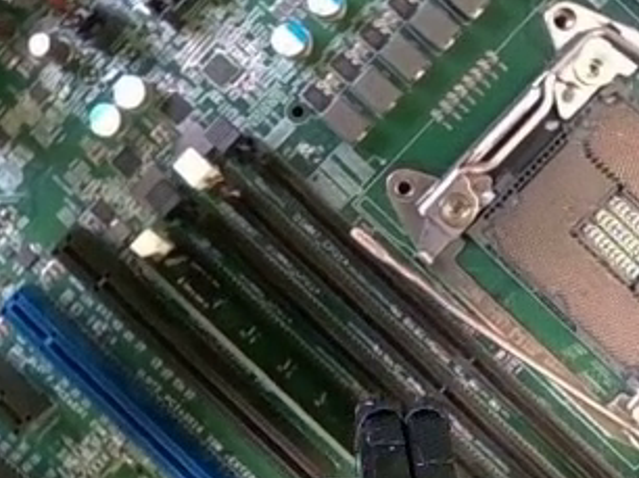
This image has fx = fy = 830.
Question: Estimate the camera's range to the empty CPU socket at pixel [635, 224]. Use mm.
Answer: 197 millimetres

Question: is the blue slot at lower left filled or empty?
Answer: Empty, as far as visible

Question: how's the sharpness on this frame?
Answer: A bit soft and blurry

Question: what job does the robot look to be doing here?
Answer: It looks like hardware assembly or servicing on a computer motherboard.

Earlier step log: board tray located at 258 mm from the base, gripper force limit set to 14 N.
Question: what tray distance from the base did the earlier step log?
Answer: The earlier step logged the board tray at 258 mm from the base.

